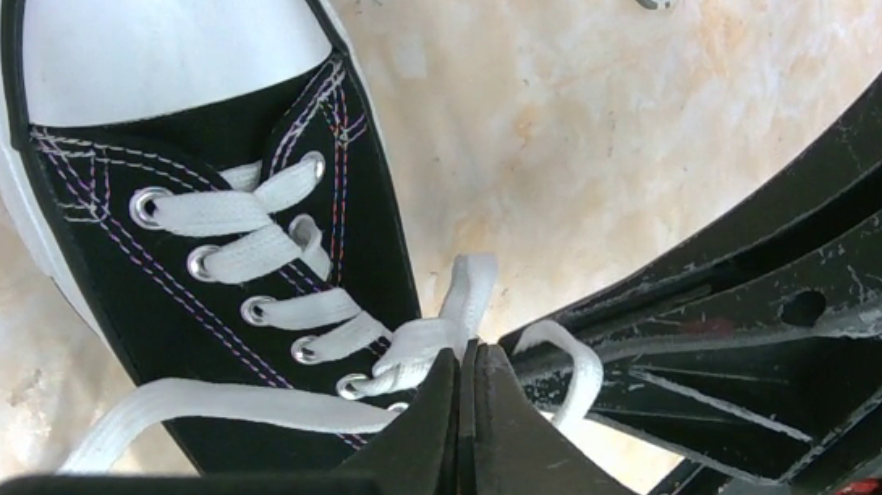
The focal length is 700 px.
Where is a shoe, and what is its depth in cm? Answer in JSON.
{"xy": [182, 133], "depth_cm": 14.7}
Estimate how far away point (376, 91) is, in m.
0.219
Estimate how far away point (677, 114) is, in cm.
31.7
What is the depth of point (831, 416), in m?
0.161
